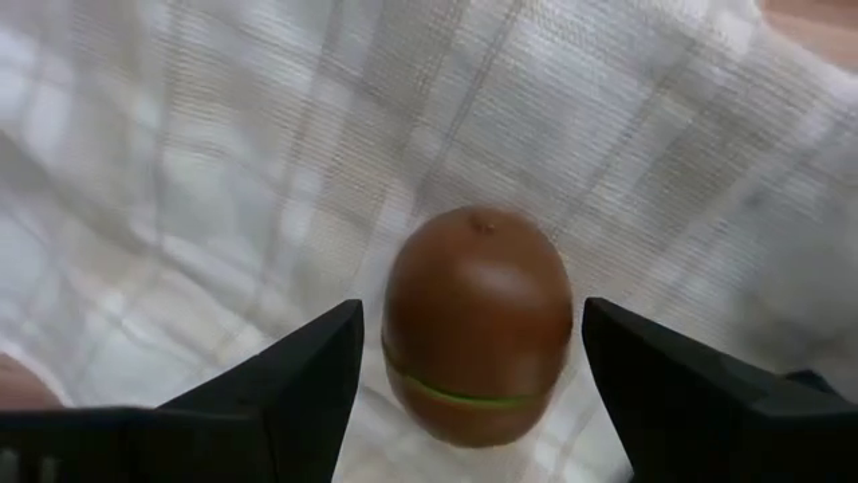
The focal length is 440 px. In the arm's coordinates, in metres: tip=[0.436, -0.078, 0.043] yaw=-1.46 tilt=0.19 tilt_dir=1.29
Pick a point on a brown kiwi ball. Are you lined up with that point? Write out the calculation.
Brown kiwi ball: at (476, 322)
Spot straight below the gripper: (478, 315)
Gap right in the image ≈ 0.000 m
Gap up in the image ≈ 0.004 m
Image right, in the arm's axes = (cos(yaw), sin(yaw)) = (cos(-1.46), sin(-1.46)) = (0.111, -0.994)
Image up, in the arm's axes = (-sin(yaw), cos(yaw)) = (0.994, 0.111)
Move = gap right * image right + gap up * image up = 0.000 * (0.111, -0.994) + 0.004 * (0.994, 0.111) = (0.004, 0.000) m
Goal = tip + move = (0.436, -0.078) + (0.004, 0.000) = (0.440, -0.078) m
Distance to move = sqrt(0.004^2 + 0.000^2) = 0.004 m
Lined up (within 0.02 m)? 0.004 < 0.02, so yes
